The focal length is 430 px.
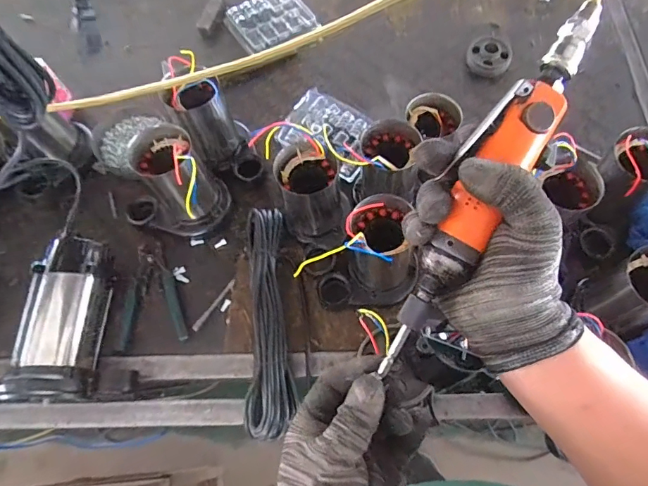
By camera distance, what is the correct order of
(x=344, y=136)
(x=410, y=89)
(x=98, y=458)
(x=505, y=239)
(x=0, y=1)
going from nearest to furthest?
(x=505, y=239), (x=344, y=136), (x=410, y=89), (x=0, y=1), (x=98, y=458)

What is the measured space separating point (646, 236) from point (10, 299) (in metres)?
1.003

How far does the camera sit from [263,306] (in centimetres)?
66.5

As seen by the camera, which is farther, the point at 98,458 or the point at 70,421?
the point at 98,458

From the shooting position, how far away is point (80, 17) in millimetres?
453

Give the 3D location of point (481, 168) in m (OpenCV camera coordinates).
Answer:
(0.095, -0.045, 0.253)

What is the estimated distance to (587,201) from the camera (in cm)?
58.9

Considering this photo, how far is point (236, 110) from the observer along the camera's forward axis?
0.883m

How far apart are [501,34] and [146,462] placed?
158.5cm

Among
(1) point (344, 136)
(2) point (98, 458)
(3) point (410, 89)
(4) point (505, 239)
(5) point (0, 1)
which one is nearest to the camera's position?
(4) point (505, 239)

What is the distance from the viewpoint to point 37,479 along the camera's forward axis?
137.0 cm

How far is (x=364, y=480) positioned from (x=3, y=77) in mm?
520

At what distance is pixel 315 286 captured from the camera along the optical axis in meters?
0.715

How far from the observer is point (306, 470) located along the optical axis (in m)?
0.271

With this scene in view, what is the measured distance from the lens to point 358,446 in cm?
27.8

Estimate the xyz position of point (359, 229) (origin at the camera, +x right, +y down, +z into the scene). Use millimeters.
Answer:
(52, -19, 610)

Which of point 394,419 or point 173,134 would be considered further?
point 173,134

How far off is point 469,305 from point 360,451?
118mm

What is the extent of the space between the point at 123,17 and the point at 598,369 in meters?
1.110

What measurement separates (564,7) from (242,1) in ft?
2.306

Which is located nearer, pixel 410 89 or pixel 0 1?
pixel 410 89

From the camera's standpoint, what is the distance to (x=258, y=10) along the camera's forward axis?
0.967m

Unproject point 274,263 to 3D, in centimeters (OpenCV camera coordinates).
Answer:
(-7.7, 3.2, 70.3)
